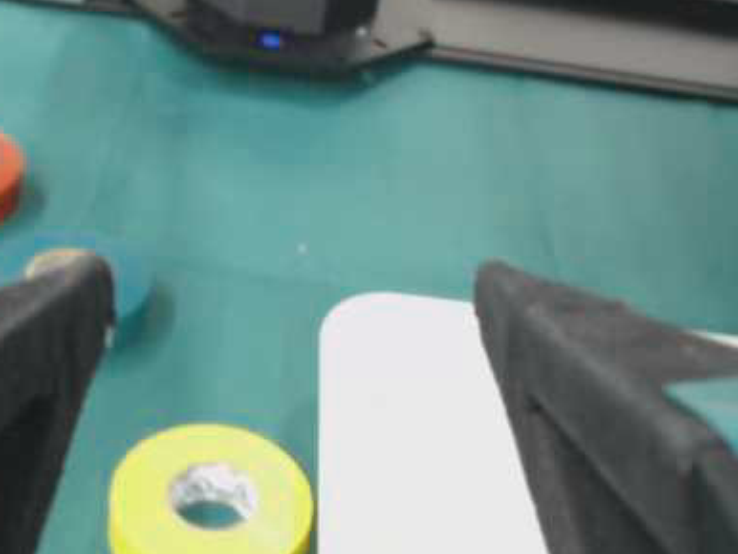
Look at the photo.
How far away does the spot at pixel (729, 405) sit from the point where this was shot (inches)? Use a full sentence. Answer: The spot at pixel (729, 405) lies at roughly 4 inches from the camera.
Which one is deeper in the image, the spot at pixel (727, 293) or the spot at pixel (213, 411)? Use a full sentence. Answer: Between the spot at pixel (213, 411) and the spot at pixel (727, 293), the greater distance from the camera belongs to the spot at pixel (727, 293).
From the camera, how far is the spot at pixel (685, 86) (inches)? Use a full sentence. Answer: The spot at pixel (685, 86) lies at roughly 34 inches from the camera.
Say the depth of the spot at pixel (484, 132). Give it in inches. Use a full sentence. Answer: The spot at pixel (484, 132) appears at a camera distance of 30 inches.
Guess how far the spot at pixel (44, 367) is from the lens. Give it in inches. Use a full sentence. Answer: The spot at pixel (44, 367) is at a depth of 5 inches.
